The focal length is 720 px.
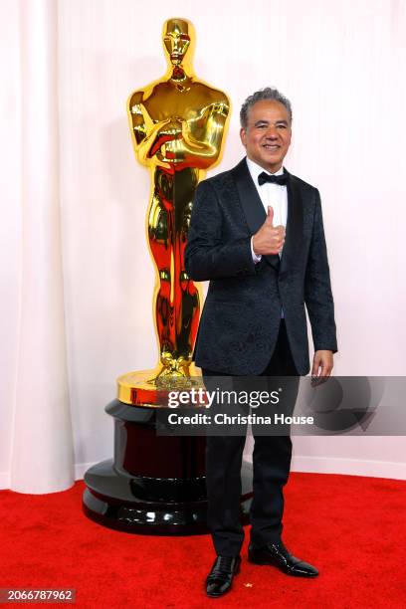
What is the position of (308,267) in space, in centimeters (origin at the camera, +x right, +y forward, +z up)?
(33, 227, 12)

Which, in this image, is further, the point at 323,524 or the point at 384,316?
the point at 384,316

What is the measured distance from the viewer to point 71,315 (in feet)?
11.0

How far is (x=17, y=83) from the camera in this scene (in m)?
3.11

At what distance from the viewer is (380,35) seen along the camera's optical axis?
11.0 ft

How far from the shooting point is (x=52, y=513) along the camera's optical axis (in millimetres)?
2812

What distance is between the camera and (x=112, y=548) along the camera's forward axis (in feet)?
8.02

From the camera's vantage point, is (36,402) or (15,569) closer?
(15,569)

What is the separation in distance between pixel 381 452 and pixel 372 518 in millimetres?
688

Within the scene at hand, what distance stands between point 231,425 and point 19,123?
1.75m

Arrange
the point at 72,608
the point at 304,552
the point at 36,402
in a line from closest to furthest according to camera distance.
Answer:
the point at 72,608 → the point at 304,552 → the point at 36,402

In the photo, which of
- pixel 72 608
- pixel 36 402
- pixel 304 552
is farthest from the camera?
pixel 36 402

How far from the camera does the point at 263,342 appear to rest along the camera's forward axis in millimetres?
2051

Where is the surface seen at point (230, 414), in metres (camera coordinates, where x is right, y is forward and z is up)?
(0.08, 2.13, -0.32)

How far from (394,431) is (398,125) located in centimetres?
143

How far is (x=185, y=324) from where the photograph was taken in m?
2.92

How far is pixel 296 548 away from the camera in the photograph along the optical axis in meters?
2.46

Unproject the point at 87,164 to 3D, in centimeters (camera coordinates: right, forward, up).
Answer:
(-53, 333, 64)

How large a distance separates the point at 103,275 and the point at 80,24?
114 centimetres

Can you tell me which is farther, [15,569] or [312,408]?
[312,408]

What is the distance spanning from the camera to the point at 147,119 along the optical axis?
2.82 meters

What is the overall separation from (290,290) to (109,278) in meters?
1.47

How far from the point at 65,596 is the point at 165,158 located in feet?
5.26
